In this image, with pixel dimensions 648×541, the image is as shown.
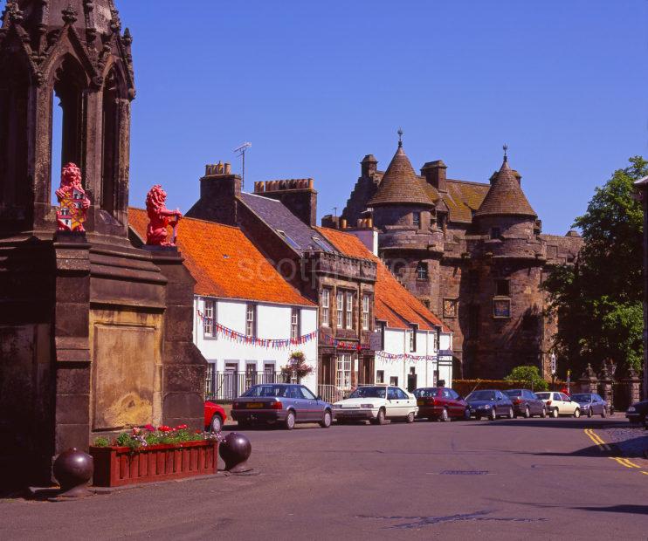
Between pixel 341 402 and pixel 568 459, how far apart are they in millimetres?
20127

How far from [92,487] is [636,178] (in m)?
55.8

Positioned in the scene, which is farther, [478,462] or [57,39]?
[478,462]

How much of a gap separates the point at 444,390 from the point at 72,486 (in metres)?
36.6

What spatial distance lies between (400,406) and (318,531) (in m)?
33.3

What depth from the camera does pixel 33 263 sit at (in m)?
16.8

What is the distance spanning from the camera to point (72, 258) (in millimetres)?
16500

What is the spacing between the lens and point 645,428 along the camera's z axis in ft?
128

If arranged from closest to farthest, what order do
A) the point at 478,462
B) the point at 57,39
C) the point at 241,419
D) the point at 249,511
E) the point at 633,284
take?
the point at 249,511
the point at 57,39
the point at 478,462
the point at 241,419
the point at 633,284

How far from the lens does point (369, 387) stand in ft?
151

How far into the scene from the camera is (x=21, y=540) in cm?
1189

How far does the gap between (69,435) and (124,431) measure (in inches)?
61.0

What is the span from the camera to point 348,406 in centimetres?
4397

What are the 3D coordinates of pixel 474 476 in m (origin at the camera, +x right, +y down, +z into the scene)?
(2.52, 3.45, 19.53)

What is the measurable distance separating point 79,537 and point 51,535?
1.13 ft

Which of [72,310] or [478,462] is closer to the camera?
[72,310]

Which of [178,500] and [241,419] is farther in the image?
[241,419]

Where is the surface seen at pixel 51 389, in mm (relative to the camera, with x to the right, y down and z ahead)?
(-3822, 1675, 16422)

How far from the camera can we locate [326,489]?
17141mm

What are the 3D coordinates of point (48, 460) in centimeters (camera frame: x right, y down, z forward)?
(-383, 264, 1623)

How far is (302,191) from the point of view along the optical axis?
64500 mm

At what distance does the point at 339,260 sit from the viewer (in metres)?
59.1

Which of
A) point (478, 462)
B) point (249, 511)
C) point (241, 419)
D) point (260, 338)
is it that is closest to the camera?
point (249, 511)
